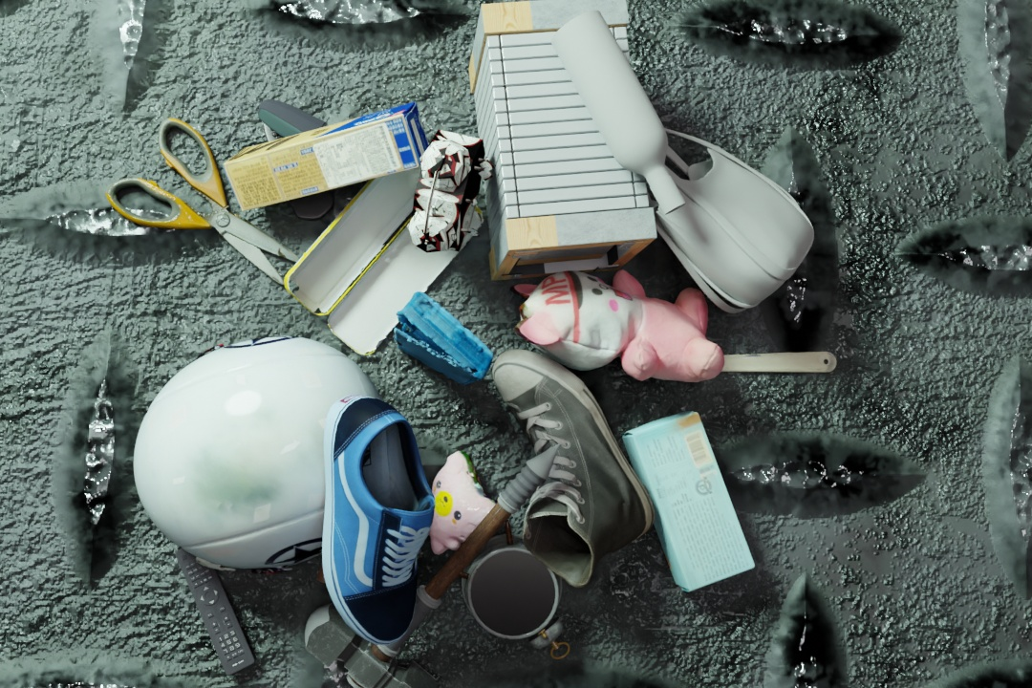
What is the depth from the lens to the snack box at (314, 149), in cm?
89.6
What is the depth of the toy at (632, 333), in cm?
90.6
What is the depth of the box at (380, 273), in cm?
94.3
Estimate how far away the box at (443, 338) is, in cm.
83.5
